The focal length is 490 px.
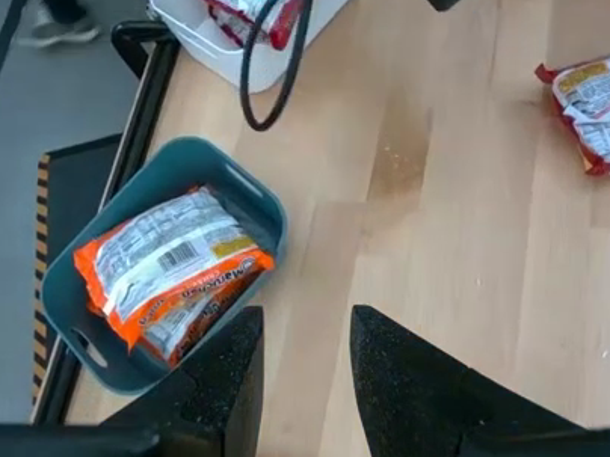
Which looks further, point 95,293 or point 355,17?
point 355,17

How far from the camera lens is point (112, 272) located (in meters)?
0.391

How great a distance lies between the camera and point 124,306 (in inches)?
14.55

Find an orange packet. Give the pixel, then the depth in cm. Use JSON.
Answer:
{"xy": [168, 269], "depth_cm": 37.2}

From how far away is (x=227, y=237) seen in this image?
15.63 inches

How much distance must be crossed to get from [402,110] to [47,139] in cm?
146.5

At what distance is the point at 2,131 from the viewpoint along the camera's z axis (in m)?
1.621

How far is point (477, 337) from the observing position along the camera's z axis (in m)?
0.418

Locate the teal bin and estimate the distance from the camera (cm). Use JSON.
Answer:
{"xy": [254, 190], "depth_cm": 41.8}

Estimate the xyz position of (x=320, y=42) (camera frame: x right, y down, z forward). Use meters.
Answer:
(0.016, -0.200, 0.533)

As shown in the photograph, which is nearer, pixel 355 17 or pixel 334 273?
pixel 334 273

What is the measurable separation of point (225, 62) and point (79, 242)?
22.1cm

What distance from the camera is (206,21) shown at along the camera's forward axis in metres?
0.512

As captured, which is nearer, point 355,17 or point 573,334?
point 573,334

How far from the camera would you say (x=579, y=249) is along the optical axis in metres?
0.428

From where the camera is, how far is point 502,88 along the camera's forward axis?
48.5 cm

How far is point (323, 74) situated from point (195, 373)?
1.594 feet

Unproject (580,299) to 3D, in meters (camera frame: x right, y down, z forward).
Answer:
(0.222, 0.058, 0.416)

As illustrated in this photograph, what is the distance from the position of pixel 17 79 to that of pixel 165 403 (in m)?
1.998
